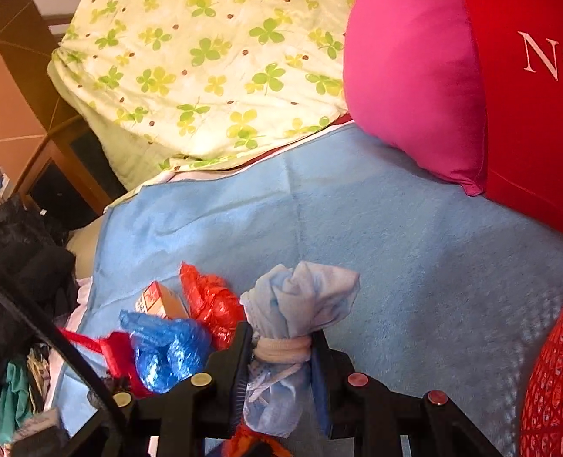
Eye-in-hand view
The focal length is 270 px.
closer to camera: pixel (472, 324) or the blue blanket located at (380, 238)?
pixel (472, 324)

What's the straight distance from the pink pillow located at (410, 78) over to the blue blanket located at (380, 238), in centimetres?
19.6

I want to know how far pixel (233, 177) is from the camera. Measure in centimetres.
59.4

camera to the clover-print quilt located at (201, 60) distance pls
Measure in centimetres.
69.4

Determine whether pixel (180, 44) is positioned farther from the camera than the pink pillow located at (410, 78). (Y/N)
Y.

